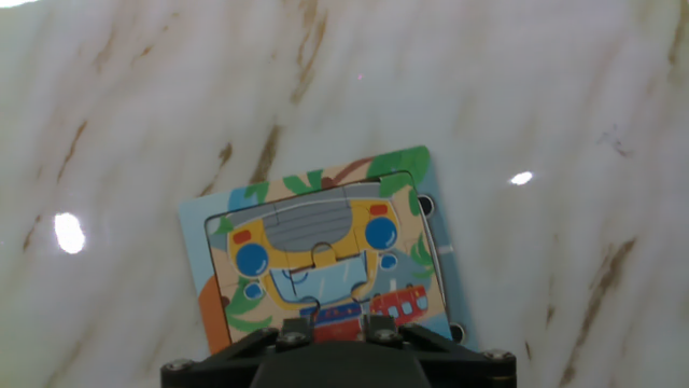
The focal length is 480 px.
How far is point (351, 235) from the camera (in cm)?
27.7
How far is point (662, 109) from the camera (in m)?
0.289
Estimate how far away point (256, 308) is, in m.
0.275
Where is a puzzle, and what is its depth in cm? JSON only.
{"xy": [312, 244], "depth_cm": 27.6}
